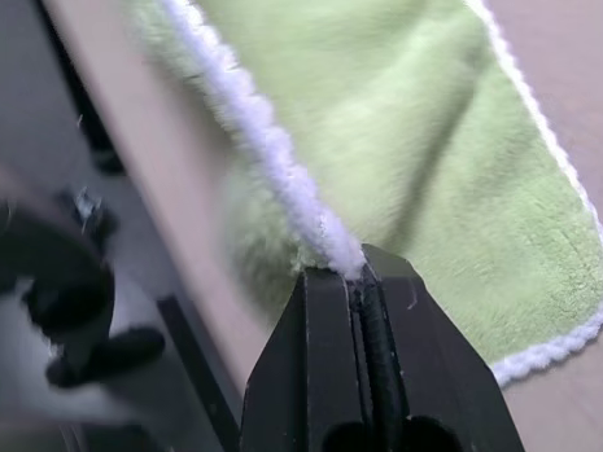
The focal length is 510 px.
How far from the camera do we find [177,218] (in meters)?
0.200

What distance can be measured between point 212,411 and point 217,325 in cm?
73.4

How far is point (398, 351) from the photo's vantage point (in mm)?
65

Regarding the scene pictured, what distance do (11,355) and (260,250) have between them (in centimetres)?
94.3

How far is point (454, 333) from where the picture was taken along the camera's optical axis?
0.070m

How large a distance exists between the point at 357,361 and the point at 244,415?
0.63 inches

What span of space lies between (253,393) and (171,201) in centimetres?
15.0

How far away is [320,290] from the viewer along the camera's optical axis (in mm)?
76

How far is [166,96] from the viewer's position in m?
0.225

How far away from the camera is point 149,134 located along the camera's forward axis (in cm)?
21.7

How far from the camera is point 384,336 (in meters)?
0.069

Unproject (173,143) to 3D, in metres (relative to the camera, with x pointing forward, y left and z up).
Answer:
(0.215, 0.054, 0.035)

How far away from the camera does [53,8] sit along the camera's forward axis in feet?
0.806

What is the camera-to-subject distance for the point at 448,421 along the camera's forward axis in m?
0.058

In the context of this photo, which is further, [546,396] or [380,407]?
[546,396]

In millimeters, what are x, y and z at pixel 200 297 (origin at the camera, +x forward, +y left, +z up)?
(187, 37, -26)

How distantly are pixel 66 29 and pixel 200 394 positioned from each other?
730 mm

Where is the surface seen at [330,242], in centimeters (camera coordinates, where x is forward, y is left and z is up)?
(8.5, -0.5, -0.3)
